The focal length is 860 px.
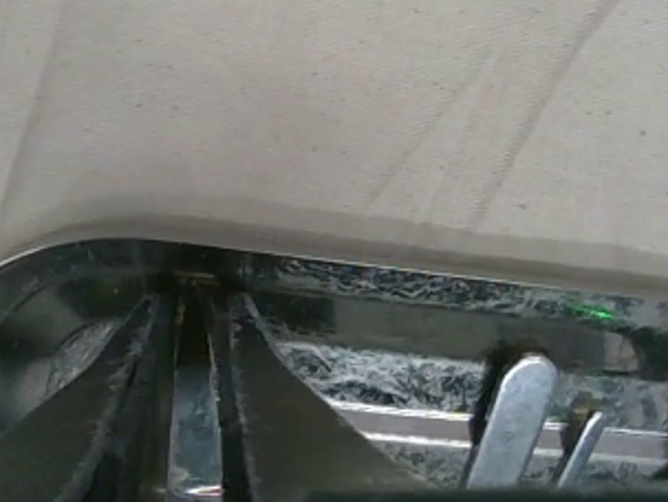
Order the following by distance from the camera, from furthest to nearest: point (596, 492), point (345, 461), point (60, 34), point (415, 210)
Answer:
point (415, 210)
point (60, 34)
point (345, 461)
point (596, 492)

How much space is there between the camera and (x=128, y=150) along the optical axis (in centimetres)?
13.6

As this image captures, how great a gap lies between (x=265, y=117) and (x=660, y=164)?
6.9cm

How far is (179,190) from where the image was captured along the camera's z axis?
0.140 meters

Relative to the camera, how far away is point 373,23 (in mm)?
134

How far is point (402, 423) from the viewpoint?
163mm

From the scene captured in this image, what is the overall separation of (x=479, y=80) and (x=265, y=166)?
0.038m

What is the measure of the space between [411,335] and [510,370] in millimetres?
21

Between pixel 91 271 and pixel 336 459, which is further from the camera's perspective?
pixel 91 271

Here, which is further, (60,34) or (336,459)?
(60,34)

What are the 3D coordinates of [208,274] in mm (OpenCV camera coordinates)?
(-21, 4, 144)

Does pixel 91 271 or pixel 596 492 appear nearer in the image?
pixel 596 492

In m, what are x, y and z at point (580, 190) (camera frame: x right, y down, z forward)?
(0.042, -0.011, 0.153)

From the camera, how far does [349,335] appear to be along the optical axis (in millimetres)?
152

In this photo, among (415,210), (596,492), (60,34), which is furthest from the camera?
(415,210)

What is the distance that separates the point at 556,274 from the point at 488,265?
1.3 centimetres

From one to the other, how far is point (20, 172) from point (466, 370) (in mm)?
85

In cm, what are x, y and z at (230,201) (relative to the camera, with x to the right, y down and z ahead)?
(-1.7, -0.8, 14.3)

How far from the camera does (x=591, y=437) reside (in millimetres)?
172

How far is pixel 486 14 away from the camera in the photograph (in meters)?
0.136

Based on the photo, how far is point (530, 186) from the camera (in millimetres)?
151

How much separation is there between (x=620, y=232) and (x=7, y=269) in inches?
4.19

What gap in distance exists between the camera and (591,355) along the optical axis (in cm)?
16.4
